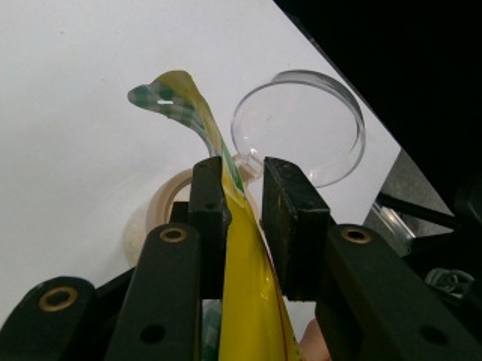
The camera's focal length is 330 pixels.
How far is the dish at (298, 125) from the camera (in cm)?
18.6
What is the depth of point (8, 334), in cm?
5.1
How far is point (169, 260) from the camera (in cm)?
6.6
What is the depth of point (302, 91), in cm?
17.6
